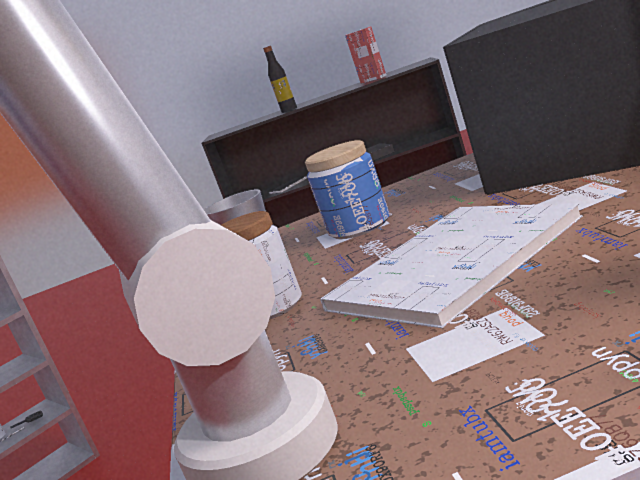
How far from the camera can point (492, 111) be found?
85.1cm

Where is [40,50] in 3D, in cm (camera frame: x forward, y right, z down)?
(38.3, -15.1, -10.3)

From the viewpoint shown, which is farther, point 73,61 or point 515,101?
point 515,101

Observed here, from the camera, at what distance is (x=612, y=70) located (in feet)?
2.546

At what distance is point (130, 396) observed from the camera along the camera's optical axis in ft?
8.818

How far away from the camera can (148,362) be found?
2961 mm

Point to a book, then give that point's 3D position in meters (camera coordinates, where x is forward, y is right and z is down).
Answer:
[451, 263], at (0.679, 0.126, 0.023)

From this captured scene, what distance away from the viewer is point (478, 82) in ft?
2.770

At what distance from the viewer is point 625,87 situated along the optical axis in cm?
77.7

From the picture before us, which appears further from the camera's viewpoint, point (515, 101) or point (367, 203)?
point (367, 203)

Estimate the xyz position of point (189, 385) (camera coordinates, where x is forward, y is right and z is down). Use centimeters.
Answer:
(45.8, -8.4, 9.4)

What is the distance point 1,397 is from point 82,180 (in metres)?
3.145

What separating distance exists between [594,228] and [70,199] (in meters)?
0.488

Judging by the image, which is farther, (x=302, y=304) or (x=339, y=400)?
(x=302, y=304)

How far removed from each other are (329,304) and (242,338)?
10.98 inches

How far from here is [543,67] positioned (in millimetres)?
806

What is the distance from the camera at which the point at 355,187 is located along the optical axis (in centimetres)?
89.6

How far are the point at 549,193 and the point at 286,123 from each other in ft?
6.267
